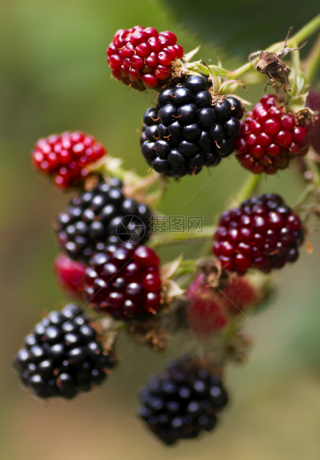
What's the z-distance of the red berry at pixel column 258, row 235 from the camera? Reply in plain English.

It's about 115 mm away.

distance camera the ripe black blackberry at pixel column 63, row 356
Reply in plain English.

Maybe 126 mm.

Could you work out the distance between the red berry at pixel column 258, row 235 and the ripe black blackberry at pixel column 63, row 356? Reply in plain English.

That's roughly 52 mm.

Where along the depth axis is the spot at pixel column 281, row 164, counting from the camera? Reply in plain English.

Looks like 111 mm.

